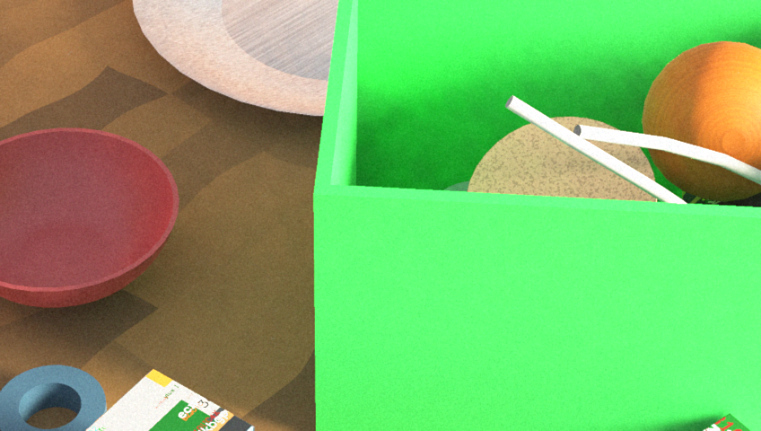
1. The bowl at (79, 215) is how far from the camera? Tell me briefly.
Roughly 1.167 meters.
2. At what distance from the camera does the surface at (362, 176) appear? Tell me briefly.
About 1.186 meters from the camera.
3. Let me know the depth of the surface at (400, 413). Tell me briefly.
The surface at (400, 413) sits about 1.036 meters away.
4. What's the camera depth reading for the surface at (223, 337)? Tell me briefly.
It's 1.104 meters away.
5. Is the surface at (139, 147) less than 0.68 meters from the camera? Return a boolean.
False
